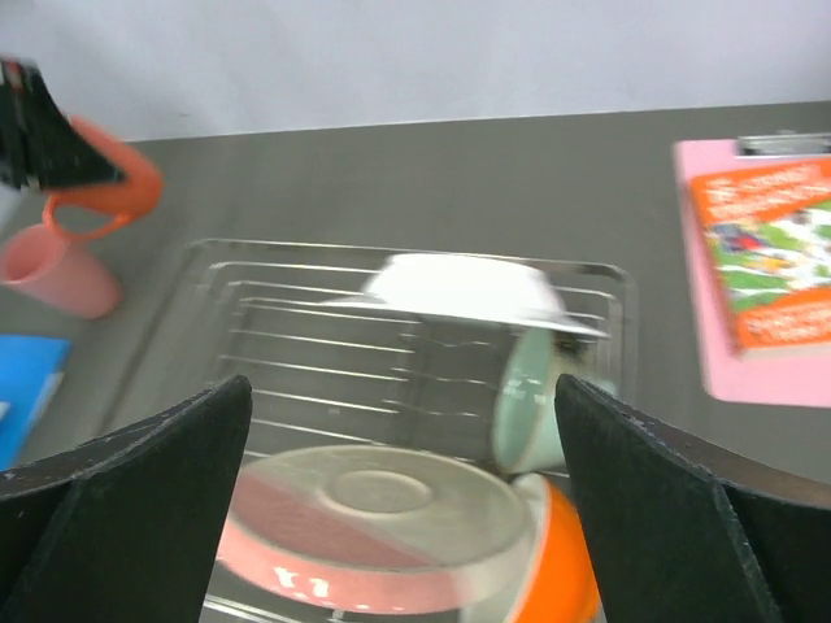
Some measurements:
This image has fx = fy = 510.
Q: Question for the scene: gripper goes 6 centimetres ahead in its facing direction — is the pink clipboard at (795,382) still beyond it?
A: yep
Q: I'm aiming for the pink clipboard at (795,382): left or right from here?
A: right
